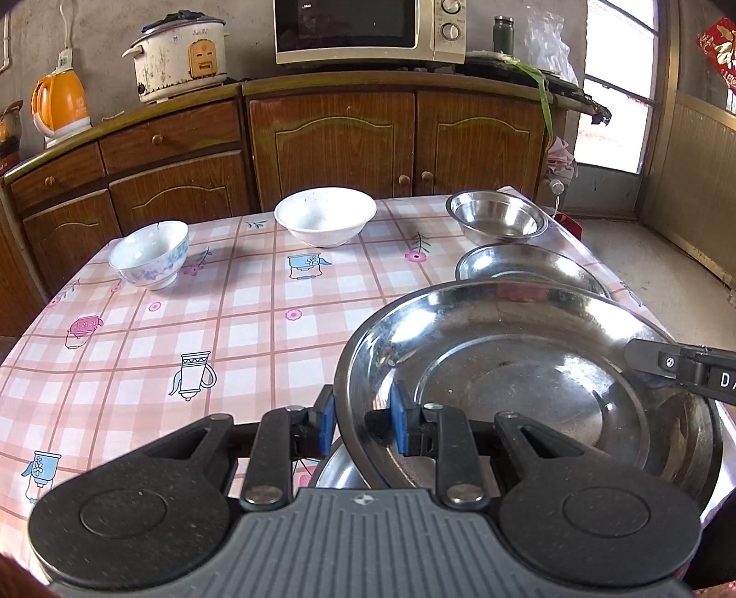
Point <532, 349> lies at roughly 205 mm from the camera.
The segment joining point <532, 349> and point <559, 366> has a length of 22 mm.
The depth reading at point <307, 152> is 709 mm.
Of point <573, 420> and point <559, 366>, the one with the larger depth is point <559, 366>.
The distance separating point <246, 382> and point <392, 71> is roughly 687 mm.
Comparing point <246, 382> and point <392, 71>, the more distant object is point <392, 71>.
